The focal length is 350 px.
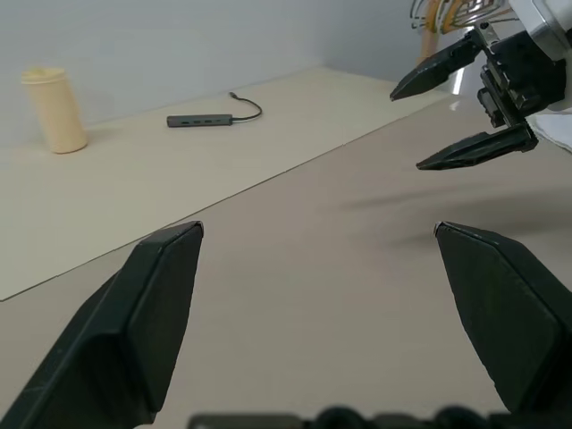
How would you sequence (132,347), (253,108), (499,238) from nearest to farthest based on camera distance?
(132,347)
(499,238)
(253,108)

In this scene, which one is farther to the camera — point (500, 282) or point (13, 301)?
point (13, 301)

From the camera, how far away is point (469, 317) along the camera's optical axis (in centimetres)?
8.7

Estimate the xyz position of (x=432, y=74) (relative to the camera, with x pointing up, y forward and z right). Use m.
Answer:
(0.110, 0.271, 0.113)

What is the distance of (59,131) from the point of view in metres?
0.509

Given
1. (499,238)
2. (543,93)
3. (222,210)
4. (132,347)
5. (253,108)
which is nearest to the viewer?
(132,347)

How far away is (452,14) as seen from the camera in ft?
2.232

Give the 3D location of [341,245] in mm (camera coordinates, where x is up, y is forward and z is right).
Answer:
(-27, 319, 50)

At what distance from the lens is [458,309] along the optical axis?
0.304ft

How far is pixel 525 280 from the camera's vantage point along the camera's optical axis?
0.069 m

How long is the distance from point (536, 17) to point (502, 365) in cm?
21.3

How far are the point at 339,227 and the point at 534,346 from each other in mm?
281

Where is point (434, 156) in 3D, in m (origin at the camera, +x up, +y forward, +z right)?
(0.044, 0.265, 0.112)

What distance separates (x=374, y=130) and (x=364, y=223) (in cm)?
28.0

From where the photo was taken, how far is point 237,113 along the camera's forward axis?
665mm

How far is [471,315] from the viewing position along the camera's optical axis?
0.086 meters

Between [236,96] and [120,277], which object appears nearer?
[120,277]

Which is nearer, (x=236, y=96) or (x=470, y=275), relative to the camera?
(x=470, y=275)

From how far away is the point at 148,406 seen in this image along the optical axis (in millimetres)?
69

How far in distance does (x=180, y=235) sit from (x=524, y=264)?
0.078 metres

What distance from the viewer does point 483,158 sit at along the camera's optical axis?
0.254 meters

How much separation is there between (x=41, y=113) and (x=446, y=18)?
73.1 centimetres
